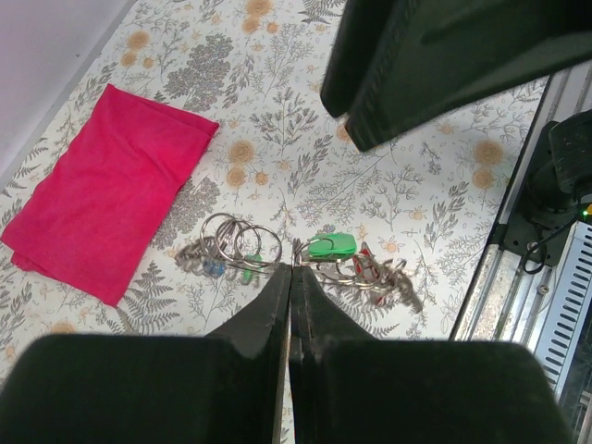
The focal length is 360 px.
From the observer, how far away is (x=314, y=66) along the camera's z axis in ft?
1.883

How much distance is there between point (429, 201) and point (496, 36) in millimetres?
413

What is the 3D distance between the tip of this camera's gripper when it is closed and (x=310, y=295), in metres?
0.045

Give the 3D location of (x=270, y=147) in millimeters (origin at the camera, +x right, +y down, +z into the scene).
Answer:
(-42, -120, 542)

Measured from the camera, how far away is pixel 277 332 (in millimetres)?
80

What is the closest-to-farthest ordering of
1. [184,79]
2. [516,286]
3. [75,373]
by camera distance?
1. [75,373]
2. [516,286]
3. [184,79]

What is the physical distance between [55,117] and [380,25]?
0.662 meters

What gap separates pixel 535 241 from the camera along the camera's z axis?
0.454m

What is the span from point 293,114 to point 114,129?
0.284 meters

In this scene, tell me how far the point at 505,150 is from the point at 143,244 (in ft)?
1.737

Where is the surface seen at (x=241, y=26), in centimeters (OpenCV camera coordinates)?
(-9.7, -34.4, 61.1)

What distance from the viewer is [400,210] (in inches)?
19.49

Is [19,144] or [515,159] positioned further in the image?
[19,144]

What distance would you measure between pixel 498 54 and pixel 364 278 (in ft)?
1.282

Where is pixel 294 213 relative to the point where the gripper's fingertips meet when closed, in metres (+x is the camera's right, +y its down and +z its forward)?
(-0.001, -0.038, 0.361)

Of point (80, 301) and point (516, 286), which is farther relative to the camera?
point (80, 301)

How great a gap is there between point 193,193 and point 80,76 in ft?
1.070

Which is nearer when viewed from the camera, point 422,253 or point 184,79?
point 422,253

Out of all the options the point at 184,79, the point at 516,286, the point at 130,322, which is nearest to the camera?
the point at 516,286

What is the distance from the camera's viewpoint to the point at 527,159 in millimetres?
494

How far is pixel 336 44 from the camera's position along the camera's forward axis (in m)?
0.129

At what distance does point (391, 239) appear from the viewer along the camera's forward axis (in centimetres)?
48.5

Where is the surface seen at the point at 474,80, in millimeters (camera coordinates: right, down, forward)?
(53, -44, 107)

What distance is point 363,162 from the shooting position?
52.0cm

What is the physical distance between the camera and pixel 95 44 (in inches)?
25.24

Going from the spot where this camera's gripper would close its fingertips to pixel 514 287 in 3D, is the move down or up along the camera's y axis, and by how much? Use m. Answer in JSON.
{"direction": "down", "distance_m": 0.058}

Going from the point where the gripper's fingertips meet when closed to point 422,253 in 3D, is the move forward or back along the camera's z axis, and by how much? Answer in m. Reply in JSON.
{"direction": "forward", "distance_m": 0.326}
